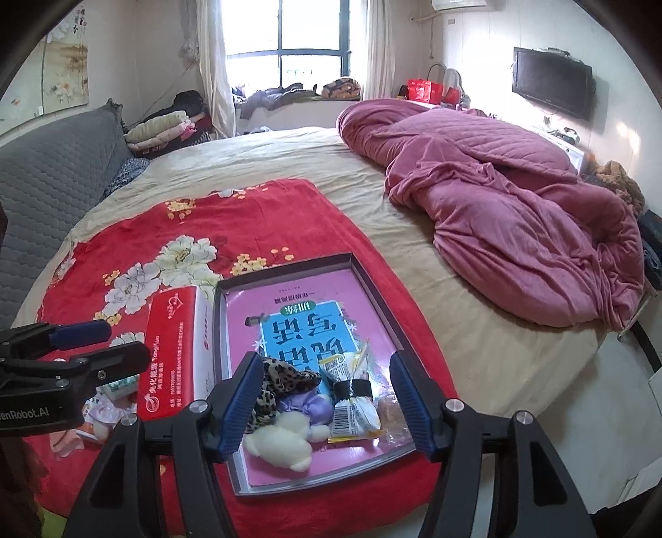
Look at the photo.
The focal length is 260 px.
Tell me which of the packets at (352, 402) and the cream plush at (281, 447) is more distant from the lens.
the packets
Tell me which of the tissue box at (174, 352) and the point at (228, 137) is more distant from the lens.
the point at (228, 137)
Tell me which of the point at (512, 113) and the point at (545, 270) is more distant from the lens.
the point at (512, 113)
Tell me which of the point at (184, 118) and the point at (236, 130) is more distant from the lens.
the point at (236, 130)
